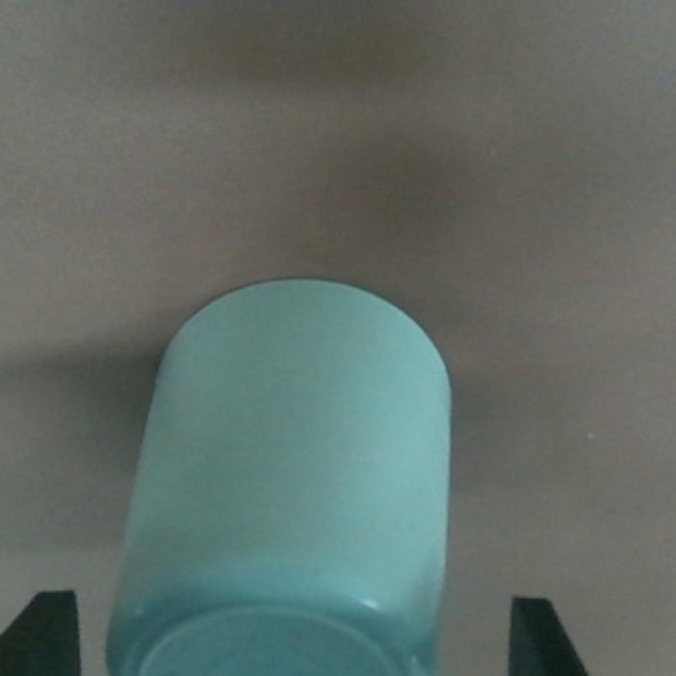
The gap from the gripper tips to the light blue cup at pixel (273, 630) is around 4.4 centimetres.
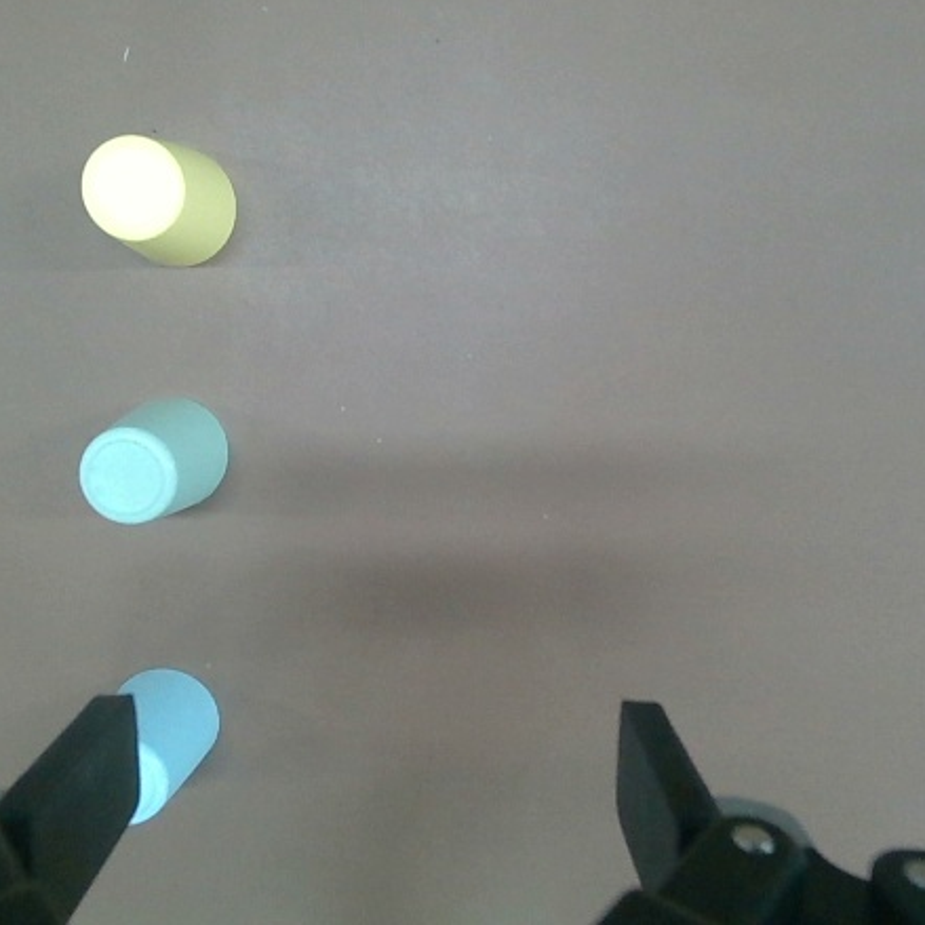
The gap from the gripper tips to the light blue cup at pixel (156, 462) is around 33.6 centimetres.
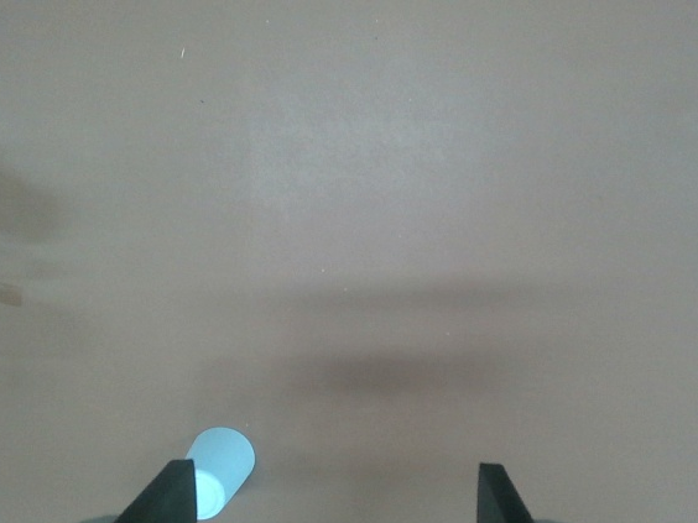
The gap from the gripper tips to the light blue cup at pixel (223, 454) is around 40.1 centimetres.
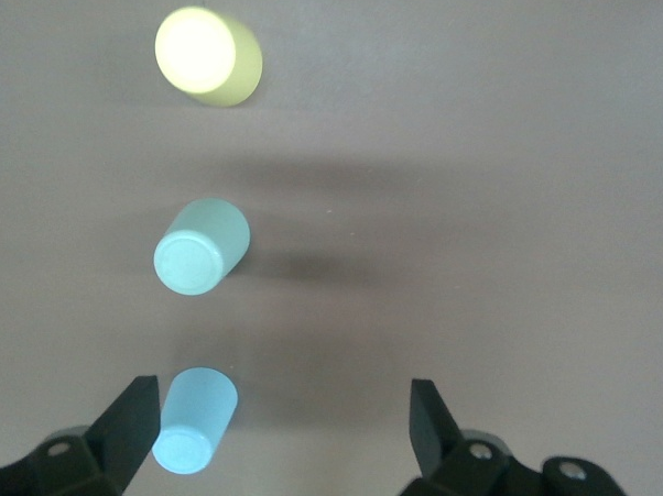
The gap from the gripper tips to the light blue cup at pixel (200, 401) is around 30.1 centimetres.
